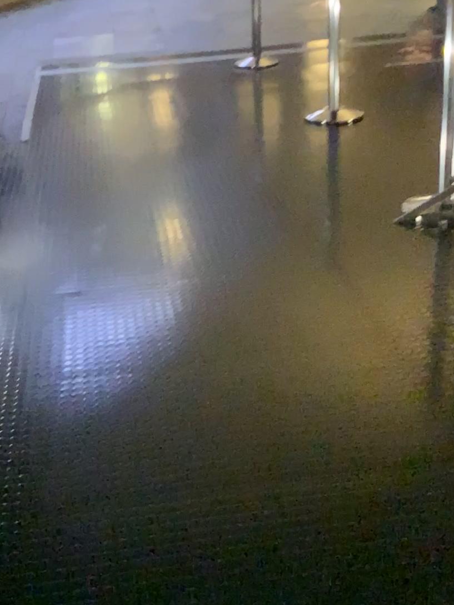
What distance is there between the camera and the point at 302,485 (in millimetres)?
2216

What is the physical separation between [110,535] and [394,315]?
1312 mm

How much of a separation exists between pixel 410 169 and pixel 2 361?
7.23ft

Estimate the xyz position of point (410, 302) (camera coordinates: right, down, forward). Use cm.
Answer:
(62, 0, 304)

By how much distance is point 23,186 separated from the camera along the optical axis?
13.7 ft

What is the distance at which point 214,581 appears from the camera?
6.36 feet

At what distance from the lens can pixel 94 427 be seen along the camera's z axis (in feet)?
8.09

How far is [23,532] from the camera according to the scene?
208cm

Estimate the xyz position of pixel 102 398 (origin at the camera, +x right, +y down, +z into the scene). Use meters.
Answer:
(-0.36, 0.28, 2.59)

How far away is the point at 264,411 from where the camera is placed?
2509 mm

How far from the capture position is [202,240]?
3.58 meters

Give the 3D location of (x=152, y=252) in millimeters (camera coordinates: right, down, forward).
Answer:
(-296, -198, 3497)

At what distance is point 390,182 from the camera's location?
4.01m

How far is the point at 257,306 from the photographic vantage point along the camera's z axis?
3066 millimetres

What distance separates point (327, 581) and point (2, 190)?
2.82 meters
